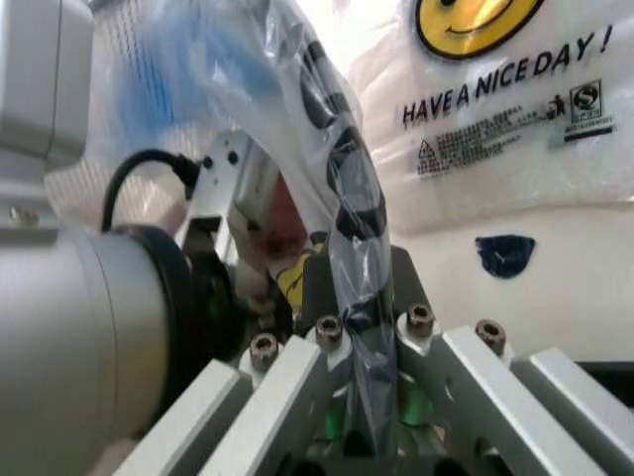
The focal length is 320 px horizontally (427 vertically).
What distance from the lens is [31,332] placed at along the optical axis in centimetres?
8.8

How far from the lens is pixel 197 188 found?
193mm

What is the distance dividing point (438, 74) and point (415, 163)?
0.267ft

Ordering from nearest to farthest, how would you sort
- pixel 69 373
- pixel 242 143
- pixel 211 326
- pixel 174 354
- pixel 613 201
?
pixel 69 373
pixel 174 354
pixel 211 326
pixel 242 143
pixel 613 201

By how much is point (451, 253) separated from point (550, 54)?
0.20 meters

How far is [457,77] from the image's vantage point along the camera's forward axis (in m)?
0.36

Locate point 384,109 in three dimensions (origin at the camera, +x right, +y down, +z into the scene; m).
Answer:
(0.090, -0.123, 0.406)

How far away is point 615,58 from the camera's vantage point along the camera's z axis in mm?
295

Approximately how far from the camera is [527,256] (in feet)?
1.30

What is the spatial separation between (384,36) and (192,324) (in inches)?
13.67

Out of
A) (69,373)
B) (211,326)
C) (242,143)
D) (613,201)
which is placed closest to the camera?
(69,373)

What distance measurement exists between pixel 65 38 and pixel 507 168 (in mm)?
402

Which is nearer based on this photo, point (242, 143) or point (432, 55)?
point (242, 143)

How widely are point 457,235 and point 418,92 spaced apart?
15.1 centimetres

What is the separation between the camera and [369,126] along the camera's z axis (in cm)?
42.6

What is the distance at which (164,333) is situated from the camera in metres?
0.12

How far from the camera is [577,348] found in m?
0.40

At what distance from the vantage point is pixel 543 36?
0.31 m

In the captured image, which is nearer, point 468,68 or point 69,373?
point 69,373

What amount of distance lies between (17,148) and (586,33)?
419 millimetres

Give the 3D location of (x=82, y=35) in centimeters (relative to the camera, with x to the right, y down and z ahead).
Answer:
(-8.3, -5.5, 11.4)

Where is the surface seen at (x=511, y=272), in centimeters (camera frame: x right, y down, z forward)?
(25.5, 3.1, 41.2)
